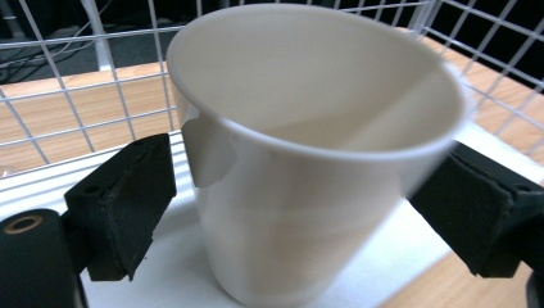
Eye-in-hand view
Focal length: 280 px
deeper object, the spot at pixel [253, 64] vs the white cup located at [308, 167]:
spot at pixel [253, 64]
